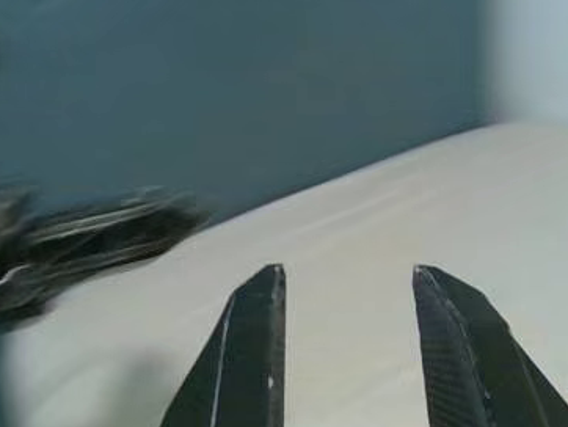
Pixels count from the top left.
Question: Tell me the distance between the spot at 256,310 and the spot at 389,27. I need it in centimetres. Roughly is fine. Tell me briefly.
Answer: Approximately 81 cm.

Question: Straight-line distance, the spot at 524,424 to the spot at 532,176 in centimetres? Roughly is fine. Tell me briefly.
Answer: Close to 83 cm.

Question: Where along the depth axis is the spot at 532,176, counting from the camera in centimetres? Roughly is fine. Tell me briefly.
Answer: About 84 cm from the camera.

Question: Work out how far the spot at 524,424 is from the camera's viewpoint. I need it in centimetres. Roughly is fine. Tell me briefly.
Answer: 7 cm, roughly.

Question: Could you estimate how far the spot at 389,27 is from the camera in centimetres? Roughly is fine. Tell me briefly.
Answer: Depth: 84 cm.

